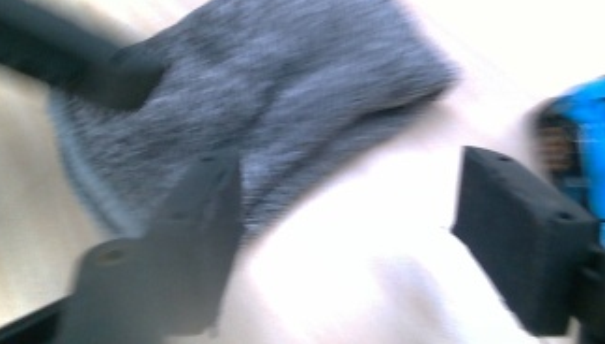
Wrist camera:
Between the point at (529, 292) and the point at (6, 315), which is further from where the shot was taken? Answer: point at (6, 315)
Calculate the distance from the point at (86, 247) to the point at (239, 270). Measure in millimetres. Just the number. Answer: 64
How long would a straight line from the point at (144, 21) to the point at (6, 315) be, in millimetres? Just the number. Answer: 149
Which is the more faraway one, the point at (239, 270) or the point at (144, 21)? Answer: point at (144, 21)
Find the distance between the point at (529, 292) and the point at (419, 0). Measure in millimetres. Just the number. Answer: 169
